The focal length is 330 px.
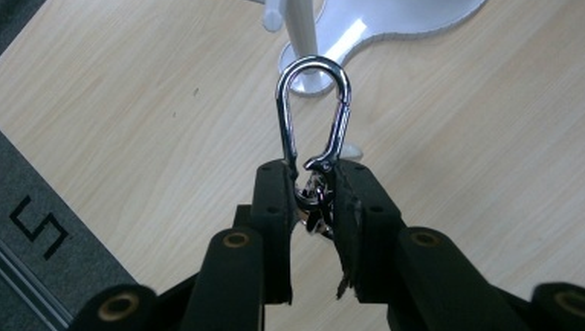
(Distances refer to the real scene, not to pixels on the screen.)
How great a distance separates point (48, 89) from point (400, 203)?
0.40 meters

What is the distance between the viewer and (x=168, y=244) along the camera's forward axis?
0.34 meters

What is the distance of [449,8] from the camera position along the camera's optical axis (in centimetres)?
30.2

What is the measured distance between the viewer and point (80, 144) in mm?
354

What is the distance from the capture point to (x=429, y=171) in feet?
1.03

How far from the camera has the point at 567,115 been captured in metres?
0.30

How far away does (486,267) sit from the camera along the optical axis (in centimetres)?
30.8

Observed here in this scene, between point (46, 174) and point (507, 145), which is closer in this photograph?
point (507, 145)

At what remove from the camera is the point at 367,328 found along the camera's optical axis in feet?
1.04

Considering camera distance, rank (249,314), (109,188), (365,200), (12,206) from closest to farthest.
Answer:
1. (249,314)
2. (365,200)
3. (109,188)
4. (12,206)

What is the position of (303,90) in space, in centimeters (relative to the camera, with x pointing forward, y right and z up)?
(31.5, 1.0, 7.1)

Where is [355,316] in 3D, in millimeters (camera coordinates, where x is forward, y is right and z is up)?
(320, 60, -145)

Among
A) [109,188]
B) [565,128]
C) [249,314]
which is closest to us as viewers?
[249,314]

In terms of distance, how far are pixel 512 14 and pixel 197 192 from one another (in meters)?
0.35

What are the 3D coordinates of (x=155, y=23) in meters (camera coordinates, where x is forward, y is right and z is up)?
(0.347, -0.147, 0.152)

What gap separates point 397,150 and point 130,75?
28.7 centimetres

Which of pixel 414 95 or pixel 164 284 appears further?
pixel 164 284

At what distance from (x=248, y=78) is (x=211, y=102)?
0.149 feet

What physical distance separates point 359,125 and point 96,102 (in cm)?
28.0

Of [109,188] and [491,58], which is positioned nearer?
[491,58]

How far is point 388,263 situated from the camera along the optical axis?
7.9cm

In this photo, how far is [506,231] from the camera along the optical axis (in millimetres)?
307

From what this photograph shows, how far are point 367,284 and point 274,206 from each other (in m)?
0.03
